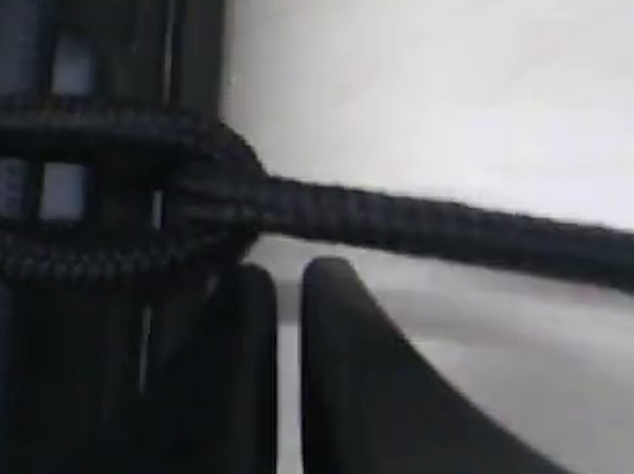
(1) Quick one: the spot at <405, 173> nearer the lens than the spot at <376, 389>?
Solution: no
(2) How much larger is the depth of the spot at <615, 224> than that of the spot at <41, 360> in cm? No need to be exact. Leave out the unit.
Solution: 3
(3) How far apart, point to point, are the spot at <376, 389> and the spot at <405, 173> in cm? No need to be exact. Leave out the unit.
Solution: 8
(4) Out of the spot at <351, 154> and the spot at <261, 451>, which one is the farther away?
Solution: spot at <351, 154>
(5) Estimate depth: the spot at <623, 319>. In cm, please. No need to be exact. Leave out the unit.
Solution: 15
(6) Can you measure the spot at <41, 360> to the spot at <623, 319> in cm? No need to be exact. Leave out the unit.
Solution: 9
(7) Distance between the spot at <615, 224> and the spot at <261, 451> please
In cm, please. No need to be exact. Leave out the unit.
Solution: 9
